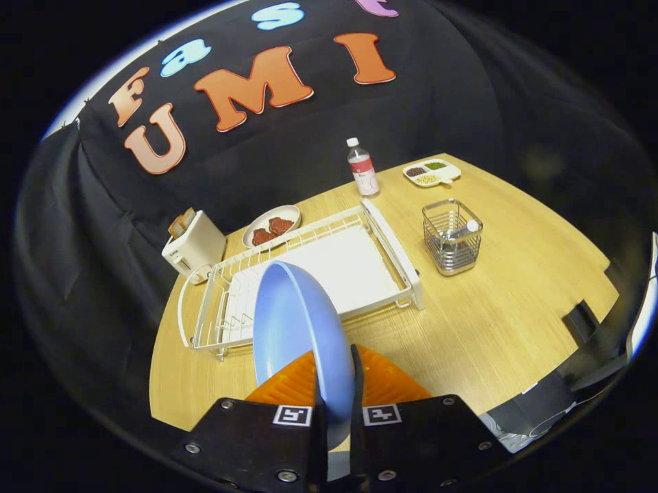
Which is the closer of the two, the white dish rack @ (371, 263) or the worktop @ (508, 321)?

The worktop.

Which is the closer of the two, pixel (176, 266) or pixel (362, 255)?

Pixel (362, 255).

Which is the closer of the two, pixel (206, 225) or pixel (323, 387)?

Pixel (323, 387).

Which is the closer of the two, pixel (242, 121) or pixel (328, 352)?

Pixel (328, 352).

